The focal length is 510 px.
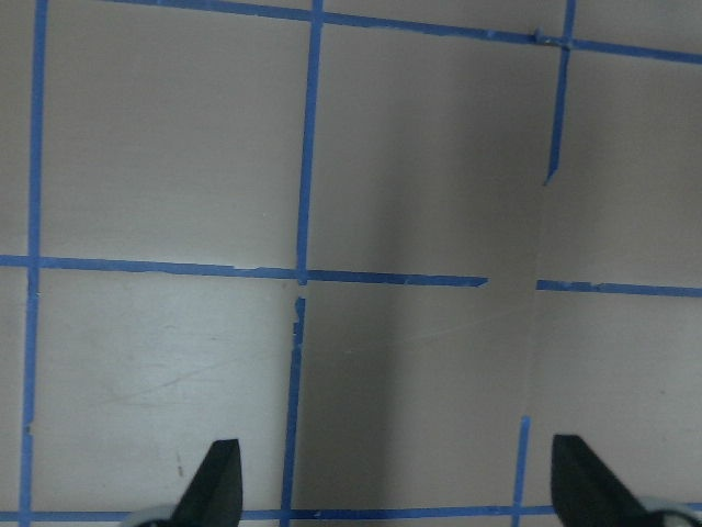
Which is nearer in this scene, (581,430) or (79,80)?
(79,80)

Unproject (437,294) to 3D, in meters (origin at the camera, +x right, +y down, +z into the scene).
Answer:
(0.082, 0.029, 0.501)

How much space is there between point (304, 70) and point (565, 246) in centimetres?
30.8

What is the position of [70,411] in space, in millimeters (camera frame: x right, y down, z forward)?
(-261, 134, 468)

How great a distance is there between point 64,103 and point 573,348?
537 millimetres

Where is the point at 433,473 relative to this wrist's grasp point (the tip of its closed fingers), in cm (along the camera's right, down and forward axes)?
(6.8, 15.3, 35.6)

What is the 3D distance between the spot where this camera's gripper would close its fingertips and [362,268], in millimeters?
334

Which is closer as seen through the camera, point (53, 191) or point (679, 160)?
point (53, 191)

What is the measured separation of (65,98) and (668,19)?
0.581 m

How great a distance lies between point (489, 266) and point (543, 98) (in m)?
0.172

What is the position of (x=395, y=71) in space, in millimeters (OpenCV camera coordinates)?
(39, -182, 479)

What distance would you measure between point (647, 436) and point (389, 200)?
1.235 feet

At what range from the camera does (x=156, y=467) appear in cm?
48.1

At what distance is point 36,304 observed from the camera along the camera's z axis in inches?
17.97

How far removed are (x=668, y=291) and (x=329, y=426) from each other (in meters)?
0.377

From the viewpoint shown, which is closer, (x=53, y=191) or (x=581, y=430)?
(x=53, y=191)

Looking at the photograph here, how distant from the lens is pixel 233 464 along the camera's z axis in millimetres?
136

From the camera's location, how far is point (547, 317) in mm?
517

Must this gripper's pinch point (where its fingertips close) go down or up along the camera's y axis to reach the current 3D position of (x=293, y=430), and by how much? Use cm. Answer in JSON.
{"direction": "down", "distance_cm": 10.3}

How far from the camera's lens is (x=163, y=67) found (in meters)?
0.454

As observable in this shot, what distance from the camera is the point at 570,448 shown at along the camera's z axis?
0.134m

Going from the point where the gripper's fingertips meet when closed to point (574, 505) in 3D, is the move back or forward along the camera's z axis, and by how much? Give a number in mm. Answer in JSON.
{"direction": "back", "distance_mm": 31}

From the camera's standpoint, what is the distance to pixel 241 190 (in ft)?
1.544

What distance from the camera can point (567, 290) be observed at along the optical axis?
517 millimetres

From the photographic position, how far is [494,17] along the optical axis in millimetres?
486
